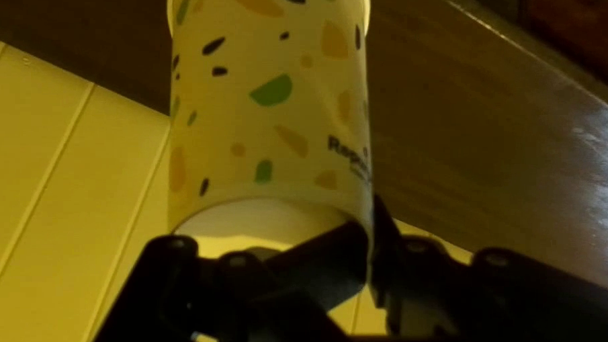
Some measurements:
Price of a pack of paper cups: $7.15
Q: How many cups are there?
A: There is one cup.
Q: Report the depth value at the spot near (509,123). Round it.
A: approximately 15 inches
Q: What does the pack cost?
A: $7.15
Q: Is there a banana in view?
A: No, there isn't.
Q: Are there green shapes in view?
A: Yes, there are some green shapes in the printed pattern.
